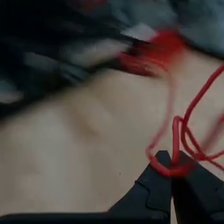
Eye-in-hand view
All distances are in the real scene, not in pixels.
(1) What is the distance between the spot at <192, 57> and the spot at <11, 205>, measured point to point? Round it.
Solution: 54 centimetres.
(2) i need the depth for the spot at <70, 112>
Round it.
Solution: 62 centimetres.
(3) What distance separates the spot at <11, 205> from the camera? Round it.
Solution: 44 centimetres.
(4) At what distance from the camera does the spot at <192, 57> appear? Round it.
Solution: 66 centimetres.
